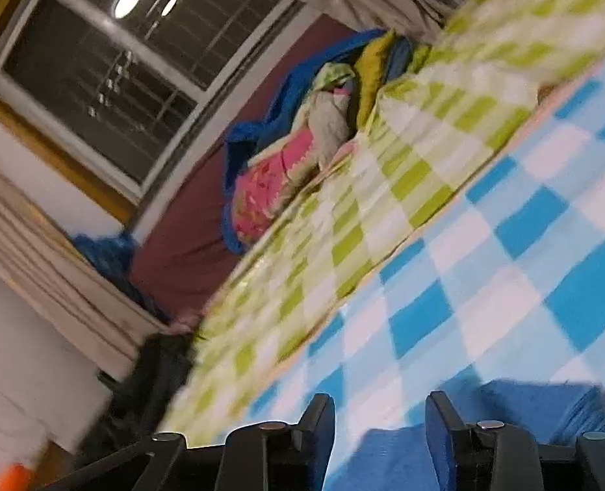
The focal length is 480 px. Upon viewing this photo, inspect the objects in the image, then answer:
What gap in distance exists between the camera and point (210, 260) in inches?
88.47

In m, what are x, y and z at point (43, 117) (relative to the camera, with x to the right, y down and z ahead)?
(-1.472, -0.729, 2.385)

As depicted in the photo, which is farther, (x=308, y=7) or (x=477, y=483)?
(x=308, y=7)

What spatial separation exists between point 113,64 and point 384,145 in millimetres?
2047

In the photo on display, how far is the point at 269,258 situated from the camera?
1065 mm

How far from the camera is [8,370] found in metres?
2.057

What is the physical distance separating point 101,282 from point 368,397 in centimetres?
225.8

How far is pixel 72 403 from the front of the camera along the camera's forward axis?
2.203 meters

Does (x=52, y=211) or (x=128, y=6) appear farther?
(x=52, y=211)

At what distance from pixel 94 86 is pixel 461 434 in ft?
8.844

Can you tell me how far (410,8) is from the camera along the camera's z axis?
5.657 ft

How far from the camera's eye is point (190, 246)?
2.250 metres

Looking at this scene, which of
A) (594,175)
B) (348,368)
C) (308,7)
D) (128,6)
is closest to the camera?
(594,175)

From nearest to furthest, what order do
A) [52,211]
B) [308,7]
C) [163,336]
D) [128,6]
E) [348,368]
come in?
[348,368] → [163,336] → [308,7] → [128,6] → [52,211]

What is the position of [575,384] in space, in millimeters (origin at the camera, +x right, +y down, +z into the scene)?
(117, 59, 179)

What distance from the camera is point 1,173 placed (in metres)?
2.324

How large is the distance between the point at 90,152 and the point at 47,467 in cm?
168.2

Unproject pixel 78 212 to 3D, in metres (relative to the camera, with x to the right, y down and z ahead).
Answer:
(-1.211, -0.196, 2.413)

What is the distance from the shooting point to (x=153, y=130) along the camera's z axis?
2.438 metres

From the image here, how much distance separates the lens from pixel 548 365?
0.697ft

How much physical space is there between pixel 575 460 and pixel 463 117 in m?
0.539

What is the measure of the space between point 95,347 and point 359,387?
89.19 inches

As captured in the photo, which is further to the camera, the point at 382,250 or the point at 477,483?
the point at 382,250
